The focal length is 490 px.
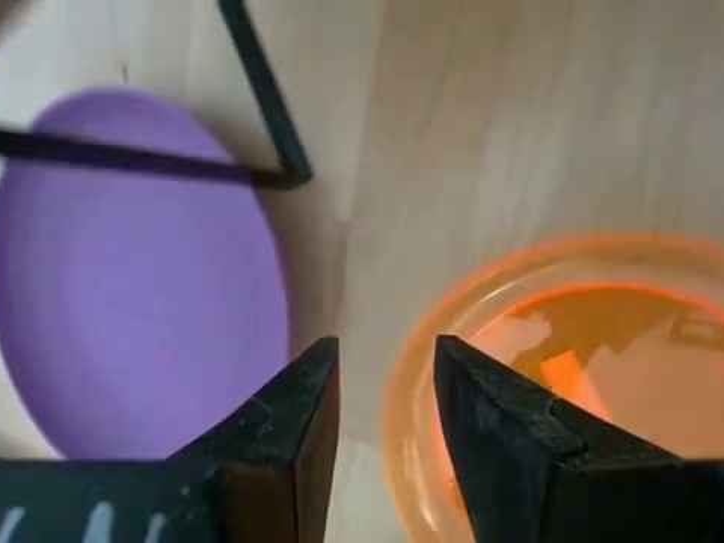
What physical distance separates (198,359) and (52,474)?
0.711 feet

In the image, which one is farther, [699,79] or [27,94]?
[27,94]

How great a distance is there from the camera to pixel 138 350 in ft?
0.844

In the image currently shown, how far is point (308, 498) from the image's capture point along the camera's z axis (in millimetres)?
67

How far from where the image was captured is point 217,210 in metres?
0.225

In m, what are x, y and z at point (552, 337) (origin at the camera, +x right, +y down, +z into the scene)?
(0.067, 0.023, 0.173)

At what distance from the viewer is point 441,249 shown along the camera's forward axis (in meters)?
0.187

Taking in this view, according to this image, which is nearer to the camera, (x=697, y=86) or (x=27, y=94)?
(x=697, y=86)

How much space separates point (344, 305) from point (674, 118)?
5.22 inches

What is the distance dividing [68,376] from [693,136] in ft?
1.037

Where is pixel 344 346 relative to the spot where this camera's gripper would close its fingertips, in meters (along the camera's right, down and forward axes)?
(-0.015, 0.012, 0.099)

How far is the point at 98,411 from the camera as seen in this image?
0.890 feet

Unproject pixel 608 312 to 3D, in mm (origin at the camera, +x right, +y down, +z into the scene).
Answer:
(83, 14, 165)

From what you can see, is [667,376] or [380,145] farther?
[380,145]

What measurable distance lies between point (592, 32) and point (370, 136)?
82mm

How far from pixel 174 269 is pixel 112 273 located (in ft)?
0.146

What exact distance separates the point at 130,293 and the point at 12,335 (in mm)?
90

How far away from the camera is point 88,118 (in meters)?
0.247

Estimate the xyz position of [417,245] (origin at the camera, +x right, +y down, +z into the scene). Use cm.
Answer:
(2.1, -1.0, 19.1)

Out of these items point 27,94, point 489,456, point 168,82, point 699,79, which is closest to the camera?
point 489,456

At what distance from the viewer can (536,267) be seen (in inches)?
6.78

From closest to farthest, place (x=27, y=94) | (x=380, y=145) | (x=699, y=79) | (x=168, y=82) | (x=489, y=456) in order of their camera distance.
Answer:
(x=489, y=456) → (x=699, y=79) → (x=380, y=145) → (x=168, y=82) → (x=27, y=94)

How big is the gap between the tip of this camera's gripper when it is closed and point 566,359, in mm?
90

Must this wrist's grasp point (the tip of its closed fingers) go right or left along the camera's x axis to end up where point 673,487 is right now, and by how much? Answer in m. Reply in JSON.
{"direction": "right", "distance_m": 0.019}

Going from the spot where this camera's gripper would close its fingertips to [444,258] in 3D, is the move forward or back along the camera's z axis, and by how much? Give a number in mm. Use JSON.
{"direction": "forward", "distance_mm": 77}

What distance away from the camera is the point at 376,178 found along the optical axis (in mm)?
194

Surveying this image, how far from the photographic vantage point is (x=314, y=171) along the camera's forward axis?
0.670 feet
